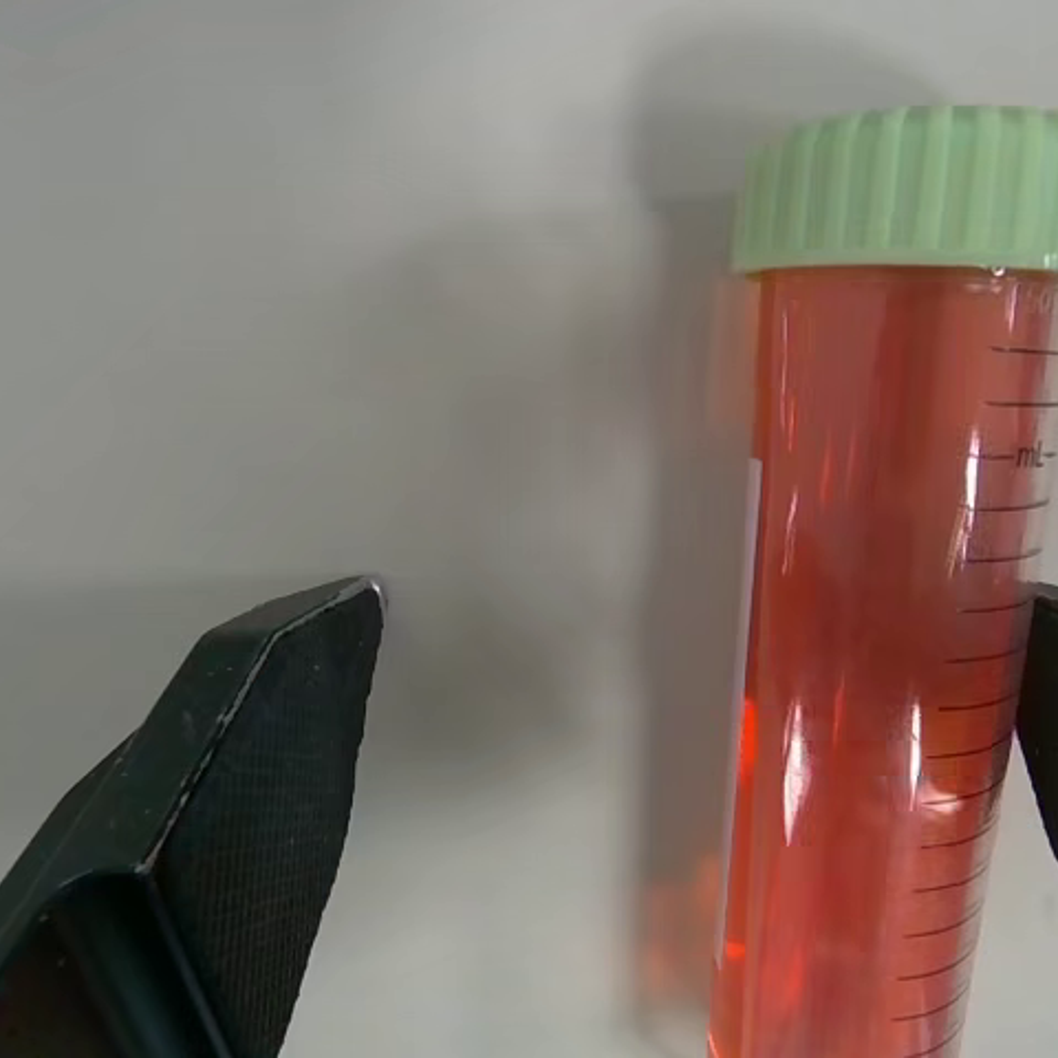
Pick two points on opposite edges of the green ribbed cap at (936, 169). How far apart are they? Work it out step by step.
True size: about 1.3 cm
Opposite edges: (935, 264), (938, 106)
Size in the image = sqrt((938 - 935)^2 + (264 - 106)^2) = 158 px
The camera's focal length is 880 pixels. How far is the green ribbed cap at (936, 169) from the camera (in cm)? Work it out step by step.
Distance from the camera = focal length * true size / size in the image = 880 * 1.3 / 158 = 7.2 cm
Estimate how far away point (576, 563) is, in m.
0.10
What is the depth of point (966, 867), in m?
0.09
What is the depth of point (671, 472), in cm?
10.1
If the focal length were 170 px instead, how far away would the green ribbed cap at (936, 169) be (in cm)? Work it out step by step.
Distance from the camera = focal length * true size / size in the image = 170 * 1.3 / 158 = 1.4 cm
